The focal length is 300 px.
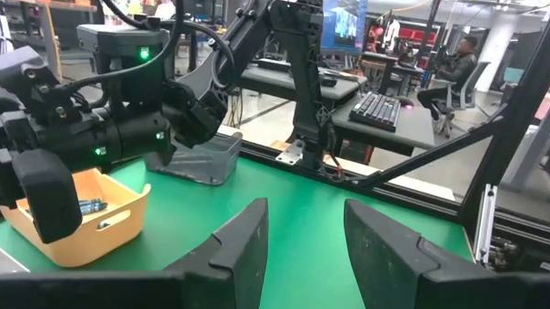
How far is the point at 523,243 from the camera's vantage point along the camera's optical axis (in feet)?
1.90

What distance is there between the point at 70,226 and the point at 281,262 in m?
0.30

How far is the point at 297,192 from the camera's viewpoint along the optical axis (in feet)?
2.10

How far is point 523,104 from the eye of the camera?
1.643 feet

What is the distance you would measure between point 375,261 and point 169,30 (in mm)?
295

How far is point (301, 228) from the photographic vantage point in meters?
0.53

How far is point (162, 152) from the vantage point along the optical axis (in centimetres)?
32.9

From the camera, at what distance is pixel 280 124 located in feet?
11.74

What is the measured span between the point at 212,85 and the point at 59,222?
21.3 centimetres

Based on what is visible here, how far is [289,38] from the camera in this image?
0.49m

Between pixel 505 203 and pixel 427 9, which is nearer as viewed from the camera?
pixel 505 203

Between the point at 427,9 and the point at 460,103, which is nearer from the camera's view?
the point at 460,103

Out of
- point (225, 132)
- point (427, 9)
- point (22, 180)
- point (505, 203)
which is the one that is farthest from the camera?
point (427, 9)

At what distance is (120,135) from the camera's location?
0.28 meters

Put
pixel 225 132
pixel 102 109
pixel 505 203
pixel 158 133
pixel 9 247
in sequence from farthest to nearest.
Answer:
pixel 505 203
pixel 225 132
pixel 9 247
pixel 158 133
pixel 102 109

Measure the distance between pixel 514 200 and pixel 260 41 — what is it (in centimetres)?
319.5

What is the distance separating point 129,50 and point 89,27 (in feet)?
0.14

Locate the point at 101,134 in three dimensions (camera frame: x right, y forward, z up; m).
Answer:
(-0.159, 0.271, 0.019)

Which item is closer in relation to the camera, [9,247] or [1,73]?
[1,73]

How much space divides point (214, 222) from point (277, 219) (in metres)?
0.12

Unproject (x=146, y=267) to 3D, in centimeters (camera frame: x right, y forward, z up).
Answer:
(-17.5, 40.1, -15.5)

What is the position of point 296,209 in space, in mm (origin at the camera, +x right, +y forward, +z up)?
(43, 581, -109)

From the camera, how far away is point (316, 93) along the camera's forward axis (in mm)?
586
